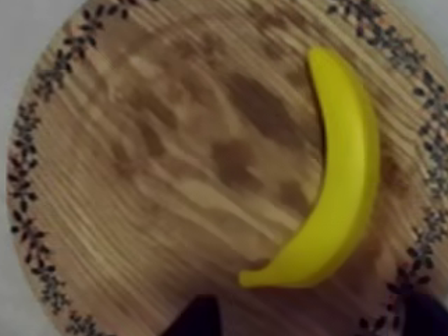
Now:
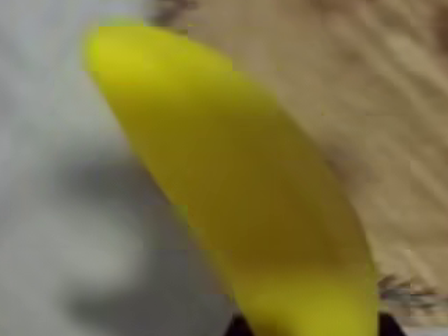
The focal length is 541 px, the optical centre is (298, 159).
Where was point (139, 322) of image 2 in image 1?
out of view
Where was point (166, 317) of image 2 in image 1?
out of view
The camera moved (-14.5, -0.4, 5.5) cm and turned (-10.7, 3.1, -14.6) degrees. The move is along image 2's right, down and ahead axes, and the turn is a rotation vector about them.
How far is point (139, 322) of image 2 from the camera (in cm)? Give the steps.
In image 1: out of view, so can't triangulate
Depth: about 34.3 cm
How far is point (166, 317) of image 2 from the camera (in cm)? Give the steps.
In image 1: out of view, so can't triangulate
Depth: about 34.1 cm
